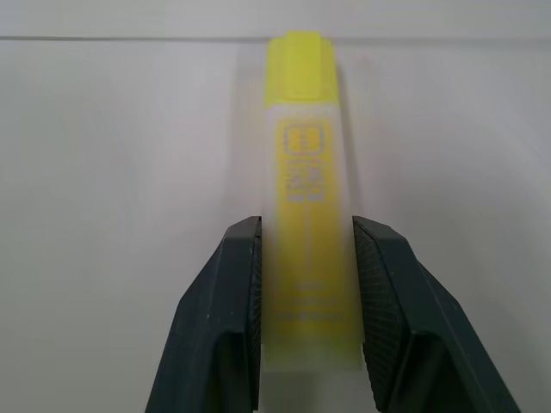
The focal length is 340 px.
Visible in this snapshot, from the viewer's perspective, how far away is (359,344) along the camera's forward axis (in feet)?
0.244

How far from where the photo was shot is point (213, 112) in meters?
0.130

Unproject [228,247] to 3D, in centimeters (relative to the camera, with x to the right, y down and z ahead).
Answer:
(-0.9, 0.9, 7.2)

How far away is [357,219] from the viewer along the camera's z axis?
8.7 centimetres

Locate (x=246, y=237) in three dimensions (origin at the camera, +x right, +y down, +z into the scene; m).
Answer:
(-0.005, 0.007, 0.075)

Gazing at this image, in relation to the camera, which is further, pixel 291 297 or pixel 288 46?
pixel 288 46

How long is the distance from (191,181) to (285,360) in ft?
0.215

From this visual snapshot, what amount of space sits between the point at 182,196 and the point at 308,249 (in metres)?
0.051

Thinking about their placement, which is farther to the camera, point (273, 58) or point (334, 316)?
point (273, 58)

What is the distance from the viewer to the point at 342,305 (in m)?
0.077

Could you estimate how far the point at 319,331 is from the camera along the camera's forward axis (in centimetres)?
7.5

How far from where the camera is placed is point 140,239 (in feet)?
0.342

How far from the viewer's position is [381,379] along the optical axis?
2.60 inches

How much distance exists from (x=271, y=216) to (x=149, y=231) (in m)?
0.043

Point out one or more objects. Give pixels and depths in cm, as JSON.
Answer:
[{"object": "highlighter", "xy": [309, 216], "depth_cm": 8.6}]

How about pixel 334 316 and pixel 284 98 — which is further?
pixel 284 98

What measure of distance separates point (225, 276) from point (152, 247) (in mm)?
47

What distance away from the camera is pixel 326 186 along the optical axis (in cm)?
9.0
